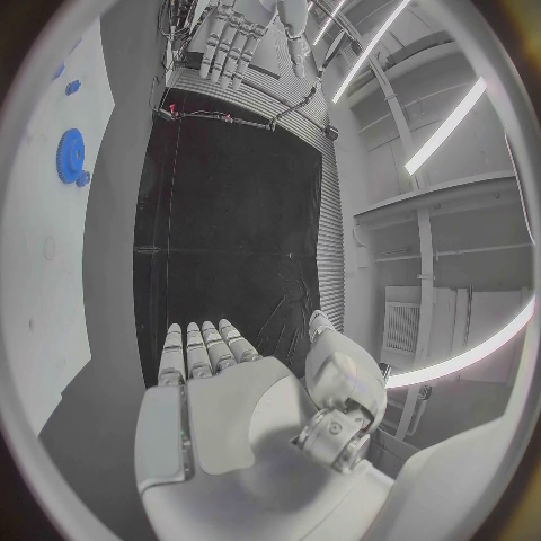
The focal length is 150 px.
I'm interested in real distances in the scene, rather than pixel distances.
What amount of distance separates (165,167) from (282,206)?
0.818 meters

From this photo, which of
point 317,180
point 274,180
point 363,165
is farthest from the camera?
point 363,165

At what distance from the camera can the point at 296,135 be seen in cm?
114.6

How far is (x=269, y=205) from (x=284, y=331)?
758 millimetres

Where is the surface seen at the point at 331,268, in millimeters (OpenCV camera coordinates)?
(712, -13, 1538)

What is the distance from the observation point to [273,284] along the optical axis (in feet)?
3.513

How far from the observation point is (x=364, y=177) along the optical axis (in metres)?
2.041

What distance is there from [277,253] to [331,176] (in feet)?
3.860

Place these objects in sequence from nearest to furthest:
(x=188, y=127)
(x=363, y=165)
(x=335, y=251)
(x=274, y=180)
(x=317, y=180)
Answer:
(x=188, y=127) → (x=274, y=180) → (x=317, y=180) → (x=335, y=251) → (x=363, y=165)

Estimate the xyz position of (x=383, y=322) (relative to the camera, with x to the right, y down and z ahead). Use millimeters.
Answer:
(2119, 756, 2175)

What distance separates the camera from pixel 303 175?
1218mm

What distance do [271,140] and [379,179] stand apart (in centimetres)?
220.9

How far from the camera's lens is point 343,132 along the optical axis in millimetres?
1836

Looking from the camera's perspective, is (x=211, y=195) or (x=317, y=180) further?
(x=317, y=180)

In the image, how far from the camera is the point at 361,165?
2021mm

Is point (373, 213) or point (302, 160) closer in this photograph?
point (302, 160)

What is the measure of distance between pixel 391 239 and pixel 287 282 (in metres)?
2.037

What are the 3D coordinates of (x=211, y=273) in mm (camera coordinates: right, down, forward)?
(-311, 14, 839)

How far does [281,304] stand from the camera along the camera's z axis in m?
1.105

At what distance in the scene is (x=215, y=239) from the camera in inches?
33.62

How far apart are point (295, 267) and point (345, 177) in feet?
4.734

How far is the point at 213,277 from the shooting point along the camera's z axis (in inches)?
33.31

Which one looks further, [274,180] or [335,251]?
[335,251]
